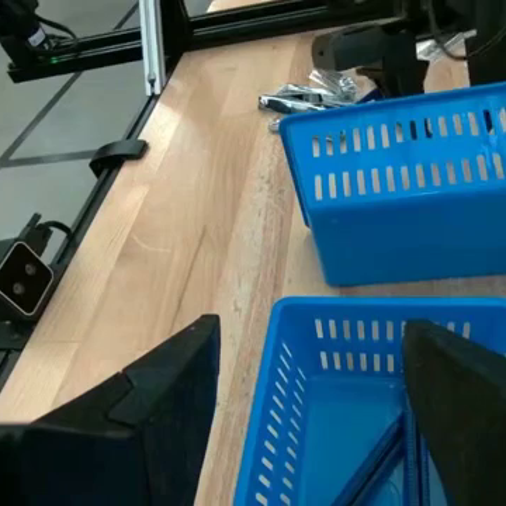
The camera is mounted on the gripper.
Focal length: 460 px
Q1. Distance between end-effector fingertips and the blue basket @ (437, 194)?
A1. 14.0cm.

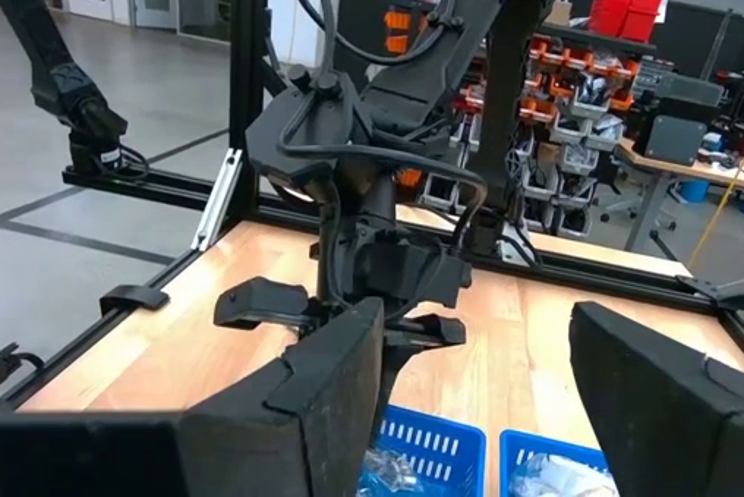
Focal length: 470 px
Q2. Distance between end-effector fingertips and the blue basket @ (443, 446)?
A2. 28.1cm.

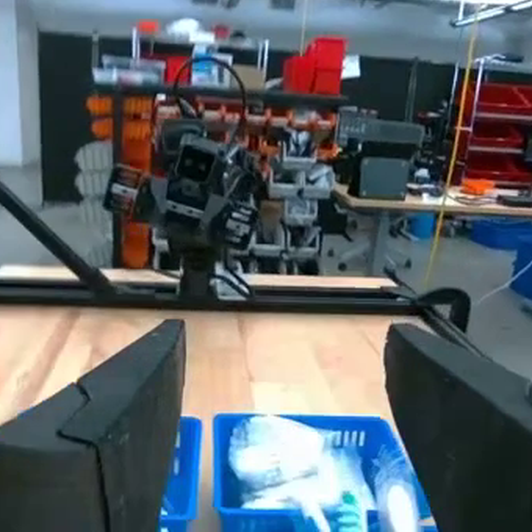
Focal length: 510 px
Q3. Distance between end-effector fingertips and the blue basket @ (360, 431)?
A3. 36.8cm.

